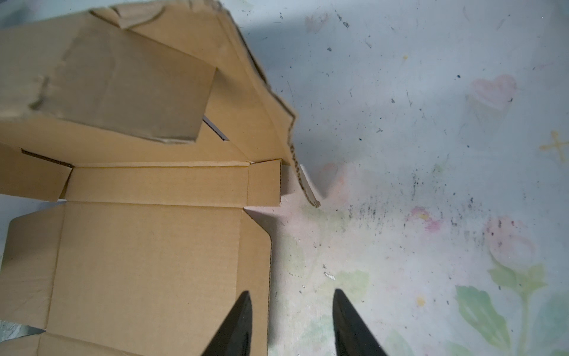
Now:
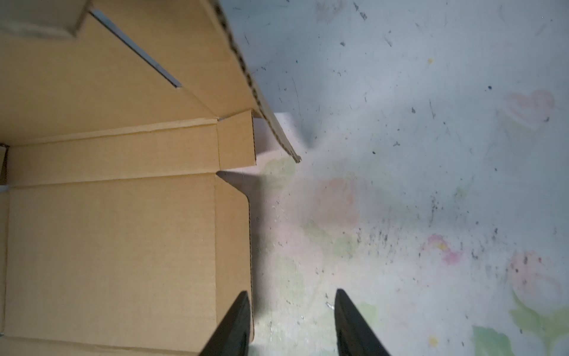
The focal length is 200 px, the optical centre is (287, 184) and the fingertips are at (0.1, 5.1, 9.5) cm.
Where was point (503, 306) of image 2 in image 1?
[482, 266]
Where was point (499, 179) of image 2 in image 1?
[472, 155]
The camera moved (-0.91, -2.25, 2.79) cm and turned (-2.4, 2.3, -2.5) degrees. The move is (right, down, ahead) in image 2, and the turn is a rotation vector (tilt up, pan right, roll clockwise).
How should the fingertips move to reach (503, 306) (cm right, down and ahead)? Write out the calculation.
Same point in image 1: (482, 266)
Lens distortion: small
With the camera's turn undone = (482, 266) rotated by (2.4, -2.3, 2.5) degrees = (461, 261)
Shift in y = 261 - 306 = -45 px
Pixels from centre = 261 - 184 = 77 px
Depth = (focal length * move down - pixels from centre * move ahead) / shift = (200 * (-2.25) - 77 * 2.79) / (-45) = (-450 - 214.83) / (-45) = -664.83 / (-45) = 14.8 cm
Right of the camera: about 16.1 cm
Down from the camera: about 8.5 cm
From the fingertips = (right, down, depth) - fingertips = (16.1, 8.5, 14.8) - (0.1, 5.1, 9.5) = (16.0, 3.4, 5.3) cm
Is that point where the fingertips would close? no
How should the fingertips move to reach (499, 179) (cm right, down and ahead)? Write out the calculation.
Same point in image 1: (472, 155)
Lens distortion: small
With the camera's turn undone = (472, 155) rotated by (2.4, -2.3, 2.5) degrees = (460, 155)
Shift in x = 460 - 499 = -39 px
Pixels from centre = 460 - 287 = 173 px
Depth = (focal length * move right - pixels from centre * move ahead) / shift = (200 * (-0.91) - 173 * 2.79) / (-39) = (-182 - 482.67) / (-39) = -664.67 / (-39) = 17.0 cm
Right of the camera = (x - centre x) * depth / focal length = (499 - 287) * 17.0 / 200 = 18.0 cm
Down from the camera = (y - centre y) * depth / focal length = (179 - 184) * 17.0 / 200 = -0.4 cm
From the fingertips = (right, down, depth) - fingertips = (18.0, -0.4, 17.0) - (0.1, 5.1, 9.5) = (17.9, -5.5, 7.5) cm
Is that point where the fingertips would close? no
